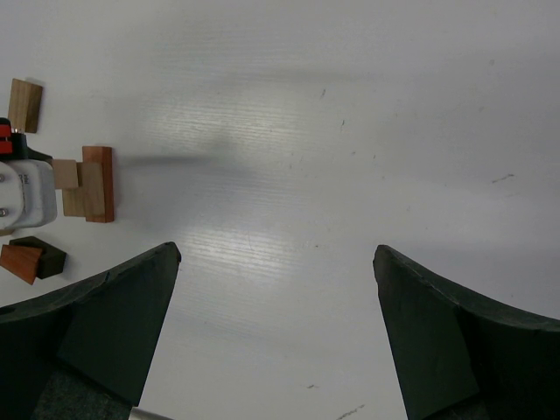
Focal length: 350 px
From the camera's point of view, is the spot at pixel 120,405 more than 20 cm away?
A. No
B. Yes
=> A. No
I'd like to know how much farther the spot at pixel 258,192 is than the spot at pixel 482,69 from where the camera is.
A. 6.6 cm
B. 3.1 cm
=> A. 6.6 cm
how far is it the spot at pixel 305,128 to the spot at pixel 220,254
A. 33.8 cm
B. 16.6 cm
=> B. 16.6 cm
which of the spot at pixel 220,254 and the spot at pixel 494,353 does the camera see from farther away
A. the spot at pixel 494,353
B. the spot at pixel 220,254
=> B. the spot at pixel 220,254
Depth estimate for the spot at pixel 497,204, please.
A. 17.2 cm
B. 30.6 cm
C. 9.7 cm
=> B. 30.6 cm
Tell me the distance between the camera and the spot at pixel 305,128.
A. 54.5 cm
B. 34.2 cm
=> B. 34.2 cm
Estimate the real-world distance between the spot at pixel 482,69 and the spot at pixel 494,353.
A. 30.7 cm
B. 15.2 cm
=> A. 30.7 cm
